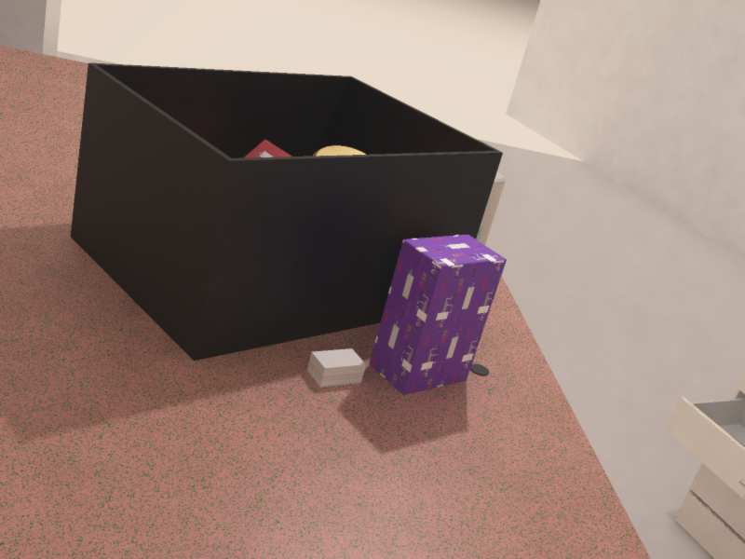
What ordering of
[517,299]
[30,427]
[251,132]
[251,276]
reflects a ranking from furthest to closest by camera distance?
1. [517,299]
2. [251,132]
3. [251,276]
4. [30,427]

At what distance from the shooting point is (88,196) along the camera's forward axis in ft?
3.433

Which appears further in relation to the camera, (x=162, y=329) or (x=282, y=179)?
(x=162, y=329)

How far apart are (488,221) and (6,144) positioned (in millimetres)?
729

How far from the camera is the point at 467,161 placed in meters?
1.049

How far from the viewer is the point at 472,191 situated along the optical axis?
3.556ft

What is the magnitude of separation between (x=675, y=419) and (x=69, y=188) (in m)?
1.593

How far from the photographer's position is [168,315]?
93.8 cm

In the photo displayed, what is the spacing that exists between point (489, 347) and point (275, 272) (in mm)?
315

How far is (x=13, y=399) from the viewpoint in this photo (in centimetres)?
78.4

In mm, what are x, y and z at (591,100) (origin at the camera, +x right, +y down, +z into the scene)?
(1469, -1201, 5909)

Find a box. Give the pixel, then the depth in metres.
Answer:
(436,311), 0.912 metres

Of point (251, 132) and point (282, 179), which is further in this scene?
point (251, 132)

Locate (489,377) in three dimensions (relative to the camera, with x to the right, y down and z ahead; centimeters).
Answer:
(13.6, 11.4, 102.7)

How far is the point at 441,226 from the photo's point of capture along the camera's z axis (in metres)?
1.077

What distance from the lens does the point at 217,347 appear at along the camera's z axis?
923 millimetres

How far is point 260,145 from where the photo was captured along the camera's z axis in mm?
1159

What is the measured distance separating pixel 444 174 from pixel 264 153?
0.255 meters
